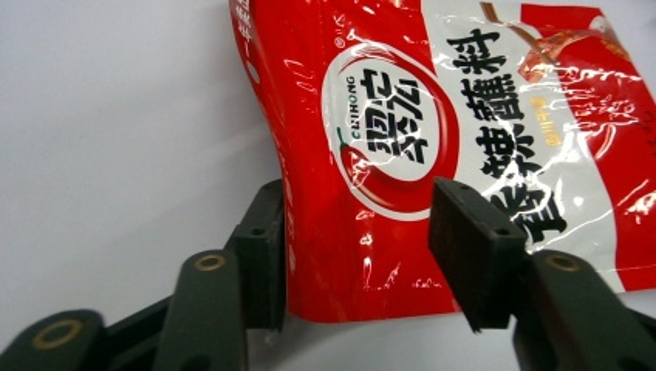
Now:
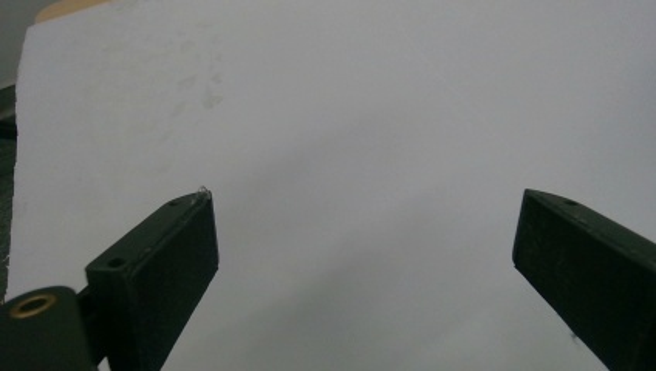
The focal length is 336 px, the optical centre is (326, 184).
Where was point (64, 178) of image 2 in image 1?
out of view
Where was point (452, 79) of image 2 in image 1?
out of view
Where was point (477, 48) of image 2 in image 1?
out of view
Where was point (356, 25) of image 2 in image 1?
out of view
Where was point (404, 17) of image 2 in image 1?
out of view
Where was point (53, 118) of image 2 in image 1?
out of view
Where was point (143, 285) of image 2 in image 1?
on the gripper
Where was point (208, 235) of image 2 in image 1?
on the gripper
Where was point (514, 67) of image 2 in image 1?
out of view
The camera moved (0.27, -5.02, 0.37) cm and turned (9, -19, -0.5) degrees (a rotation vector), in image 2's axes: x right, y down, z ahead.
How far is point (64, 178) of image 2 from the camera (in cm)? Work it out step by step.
Same point in image 1: out of view, so can't triangulate
Estimated depth ≈ 19.1 cm
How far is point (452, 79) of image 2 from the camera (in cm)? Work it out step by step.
Same point in image 1: out of view, so can't triangulate
Estimated depth ≈ 20.4 cm
